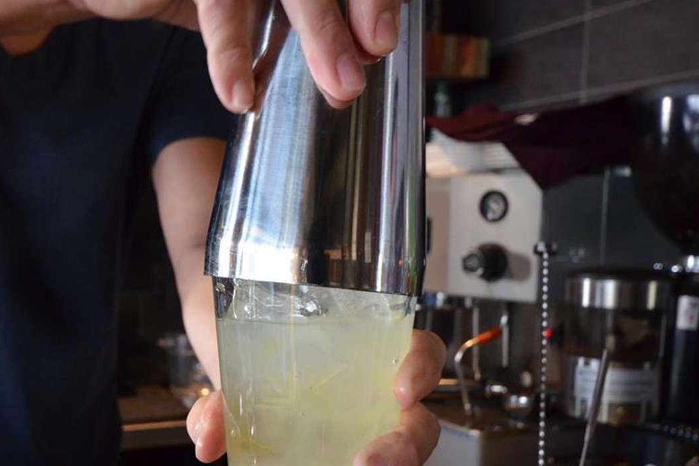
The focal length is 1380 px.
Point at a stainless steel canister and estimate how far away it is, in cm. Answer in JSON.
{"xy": [626, 336], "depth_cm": 131.5}
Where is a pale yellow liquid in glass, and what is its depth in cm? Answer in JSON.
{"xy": [304, 435], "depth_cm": 60.4}
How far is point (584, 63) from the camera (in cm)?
185.3
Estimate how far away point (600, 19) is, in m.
1.81
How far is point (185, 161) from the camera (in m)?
0.91
